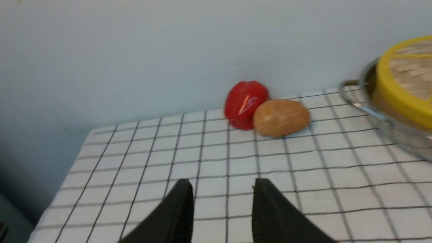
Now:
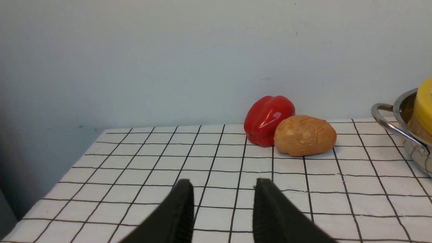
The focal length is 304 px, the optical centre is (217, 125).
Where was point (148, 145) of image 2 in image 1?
[136, 142]
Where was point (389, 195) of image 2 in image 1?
[363, 166]
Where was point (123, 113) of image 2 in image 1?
[106, 111]
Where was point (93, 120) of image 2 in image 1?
[78, 121]
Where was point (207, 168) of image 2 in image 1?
[197, 159]
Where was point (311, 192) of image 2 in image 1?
[294, 171]
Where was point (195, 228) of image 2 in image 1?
[195, 218]
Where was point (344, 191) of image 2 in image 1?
[322, 167]
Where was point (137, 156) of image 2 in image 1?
[128, 154]
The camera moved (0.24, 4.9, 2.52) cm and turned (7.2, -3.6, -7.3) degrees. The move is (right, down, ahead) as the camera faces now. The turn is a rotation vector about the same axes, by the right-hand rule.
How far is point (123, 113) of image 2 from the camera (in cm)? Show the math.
In image 1: (106, 111)
Lens distortion: small
Corrected for the turn = (106, 111) rotated by (-7.2, 3.6, 7.3) degrees = (127, 137)
Parallax in y = 137 - 113 = 24 px
Pixels from centre = 137 - 125 = 12 px
Depth = (focal length * move down - pixels from centre * move ahead) / parallax = (304 * 4.9 - 12 * 2.52) / 24 = (1489.6 - 30.24) / 24 = 1459.36 / 24 = 60.8 cm
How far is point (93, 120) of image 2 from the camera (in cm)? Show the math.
In image 1: (78, 121)
Lens distortion: small
Corrected for the turn = (78, 121) rotated by (-7.2, 3.6, 7.3) degrees = (99, 143)
Parallax in y = 143 - 120 = 23 px
Pixels from centre = 143 - 125 = 18 px
Depth = (focal length * move down - pixels from centre * move ahead) / parallax = (304 * 4.9 - 18 * 2.52) / 23 = (1489.6 - 45.36) / 23 = 1444.24 / 23 = 62.8 cm
